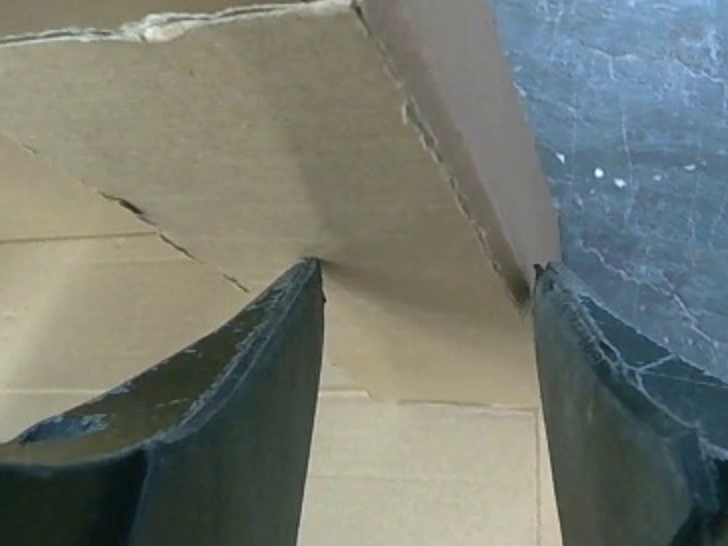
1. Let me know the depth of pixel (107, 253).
30.7 centimetres
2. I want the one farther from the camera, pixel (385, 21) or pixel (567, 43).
Pixel (567, 43)
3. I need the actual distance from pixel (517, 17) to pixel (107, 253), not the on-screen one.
17.7 centimetres
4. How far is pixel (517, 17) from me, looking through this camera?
26.7 centimetres
